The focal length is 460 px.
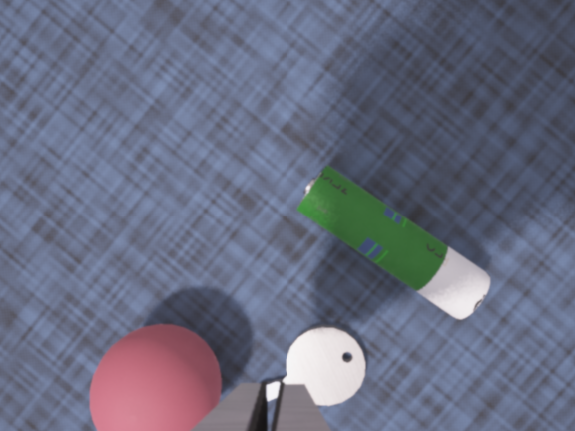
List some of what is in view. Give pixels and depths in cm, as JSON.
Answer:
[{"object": "key", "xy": [323, 365], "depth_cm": 16.3}, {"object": "ball", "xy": [154, 389], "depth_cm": 13.3}, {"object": "battery", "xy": [394, 243], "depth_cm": 14.5}]

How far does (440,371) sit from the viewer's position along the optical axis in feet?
0.539

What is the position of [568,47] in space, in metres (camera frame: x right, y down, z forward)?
(0.097, -0.058, 0.155)

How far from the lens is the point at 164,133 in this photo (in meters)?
0.167

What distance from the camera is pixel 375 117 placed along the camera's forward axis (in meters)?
0.161

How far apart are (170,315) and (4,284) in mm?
62

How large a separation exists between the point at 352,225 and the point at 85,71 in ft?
0.361

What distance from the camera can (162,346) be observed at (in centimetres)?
14.1

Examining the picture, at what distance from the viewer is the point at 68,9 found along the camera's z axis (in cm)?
16.7

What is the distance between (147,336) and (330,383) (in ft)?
0.214

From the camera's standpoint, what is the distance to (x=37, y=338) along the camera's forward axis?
0.175 m

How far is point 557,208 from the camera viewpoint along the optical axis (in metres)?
0.158

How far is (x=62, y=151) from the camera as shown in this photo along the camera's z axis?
0.558ft

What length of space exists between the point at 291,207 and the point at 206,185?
32 mm

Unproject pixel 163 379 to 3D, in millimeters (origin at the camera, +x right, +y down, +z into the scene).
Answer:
(-35, 47, 134)
